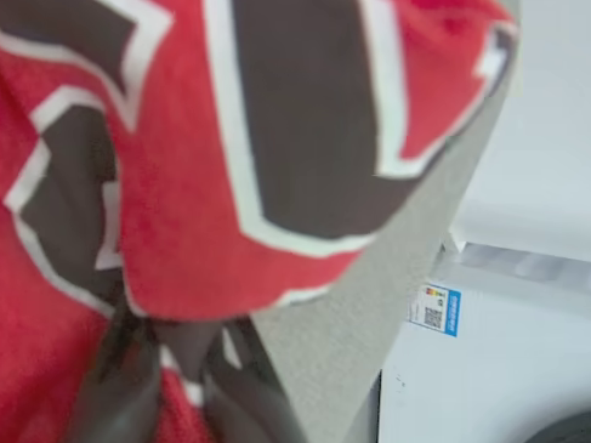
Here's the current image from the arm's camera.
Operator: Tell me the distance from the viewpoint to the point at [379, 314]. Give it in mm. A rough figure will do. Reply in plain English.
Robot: I'd estimate 318 mm.
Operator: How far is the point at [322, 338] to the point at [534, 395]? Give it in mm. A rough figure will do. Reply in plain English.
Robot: Around 702 mm, point to point.
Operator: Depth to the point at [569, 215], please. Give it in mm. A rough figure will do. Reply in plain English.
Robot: The depth is 860 mm.
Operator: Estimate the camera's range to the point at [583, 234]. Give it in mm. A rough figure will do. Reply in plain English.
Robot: 881 mm.
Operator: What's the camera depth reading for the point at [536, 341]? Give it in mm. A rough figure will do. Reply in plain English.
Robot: The point at [536, 341] sits about 854 mm away.
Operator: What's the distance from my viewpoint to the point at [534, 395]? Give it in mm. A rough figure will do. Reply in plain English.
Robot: Roughly 876 mm from the viewpoint.
